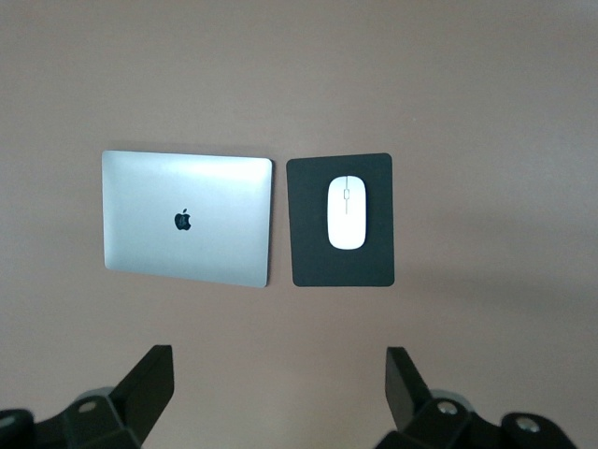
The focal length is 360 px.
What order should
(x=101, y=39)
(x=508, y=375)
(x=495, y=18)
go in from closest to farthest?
(x=495, y=18) < (x=508, y=375) < (x=101, y=39)

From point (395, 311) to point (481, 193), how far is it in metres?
0.224

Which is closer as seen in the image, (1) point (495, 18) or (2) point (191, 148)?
(1) point (495, 18)

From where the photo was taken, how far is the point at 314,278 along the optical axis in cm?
59.7

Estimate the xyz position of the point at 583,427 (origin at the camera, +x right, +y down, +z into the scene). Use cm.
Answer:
(43.3, 30.5, 55.5)

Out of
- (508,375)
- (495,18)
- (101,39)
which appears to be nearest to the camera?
(495,18)

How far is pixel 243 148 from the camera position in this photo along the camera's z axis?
588 mm

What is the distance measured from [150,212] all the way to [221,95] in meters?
0.232

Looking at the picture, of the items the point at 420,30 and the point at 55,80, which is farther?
the point at 55,80

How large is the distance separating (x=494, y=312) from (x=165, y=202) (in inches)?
22.08

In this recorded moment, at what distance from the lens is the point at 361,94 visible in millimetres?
545

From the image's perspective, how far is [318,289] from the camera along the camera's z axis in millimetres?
599

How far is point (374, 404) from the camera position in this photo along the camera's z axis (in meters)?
0.609

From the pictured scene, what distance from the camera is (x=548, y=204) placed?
0.521 meters

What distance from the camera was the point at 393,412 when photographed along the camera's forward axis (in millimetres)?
137

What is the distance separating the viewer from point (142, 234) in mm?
633

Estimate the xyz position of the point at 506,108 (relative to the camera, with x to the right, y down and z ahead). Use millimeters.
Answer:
(293, -172, 513)

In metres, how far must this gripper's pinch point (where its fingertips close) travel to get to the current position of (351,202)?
0.413

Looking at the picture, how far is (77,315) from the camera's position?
68.8cm

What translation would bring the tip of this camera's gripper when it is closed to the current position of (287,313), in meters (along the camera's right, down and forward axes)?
(-0.014, 0.082, 0.450)

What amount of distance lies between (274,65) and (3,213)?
1.924 ft

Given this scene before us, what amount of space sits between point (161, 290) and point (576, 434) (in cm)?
71.5

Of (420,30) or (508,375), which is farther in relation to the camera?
(508,375)

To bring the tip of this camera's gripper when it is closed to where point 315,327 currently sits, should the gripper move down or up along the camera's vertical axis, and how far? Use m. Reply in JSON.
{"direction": "down", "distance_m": 0.105}

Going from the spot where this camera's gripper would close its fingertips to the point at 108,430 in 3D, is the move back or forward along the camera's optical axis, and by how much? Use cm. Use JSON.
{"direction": "back", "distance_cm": 7.4}

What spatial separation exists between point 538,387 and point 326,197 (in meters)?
0.444

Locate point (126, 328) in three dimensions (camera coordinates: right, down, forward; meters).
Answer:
(-0.328, 0.187, 0.673)
